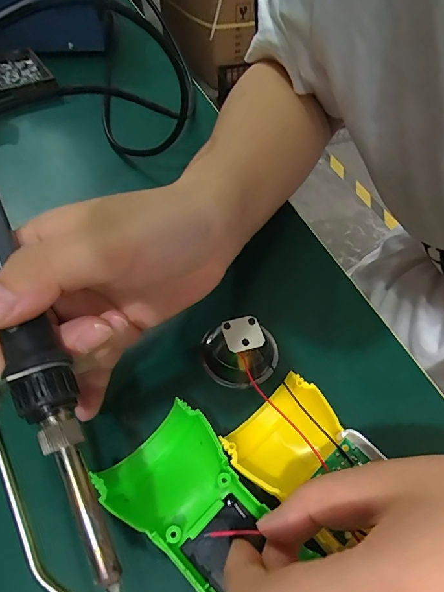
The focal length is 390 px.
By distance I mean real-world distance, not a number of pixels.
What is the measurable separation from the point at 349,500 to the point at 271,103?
9.50 inches

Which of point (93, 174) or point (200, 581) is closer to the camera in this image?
point (200, 581)

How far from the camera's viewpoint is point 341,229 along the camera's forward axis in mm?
1327

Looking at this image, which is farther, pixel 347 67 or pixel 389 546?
pixel 347 67

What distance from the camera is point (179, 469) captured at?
0.183 m

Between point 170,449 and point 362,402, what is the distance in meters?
0.105

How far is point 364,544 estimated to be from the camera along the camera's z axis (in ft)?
0.324

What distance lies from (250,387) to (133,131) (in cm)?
27.6

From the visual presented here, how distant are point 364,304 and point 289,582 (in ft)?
0.591

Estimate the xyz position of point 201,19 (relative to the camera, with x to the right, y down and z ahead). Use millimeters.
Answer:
(-79, -1078, 1594)

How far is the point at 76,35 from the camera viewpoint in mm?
428

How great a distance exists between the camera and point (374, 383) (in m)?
0.217

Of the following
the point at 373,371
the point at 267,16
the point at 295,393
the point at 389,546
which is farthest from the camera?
the point at 267,16

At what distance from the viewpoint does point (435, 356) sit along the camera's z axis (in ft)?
0.942

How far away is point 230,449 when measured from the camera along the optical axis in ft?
0.550

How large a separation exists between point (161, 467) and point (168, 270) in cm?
9.5

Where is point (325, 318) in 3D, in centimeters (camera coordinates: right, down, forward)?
(6.5, 1.5, 24.5)

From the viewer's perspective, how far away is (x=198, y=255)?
7.01 inches

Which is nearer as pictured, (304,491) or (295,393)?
(304,491)

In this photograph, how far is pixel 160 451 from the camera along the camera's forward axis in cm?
18.8

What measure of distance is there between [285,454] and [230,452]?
0.114 feet

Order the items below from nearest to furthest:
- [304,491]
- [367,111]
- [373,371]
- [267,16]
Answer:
[304,491] < [373,371] < [367,111] < [267,16]

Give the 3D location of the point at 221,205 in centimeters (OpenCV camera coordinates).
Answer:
(0.0, -4.2, 18.8)
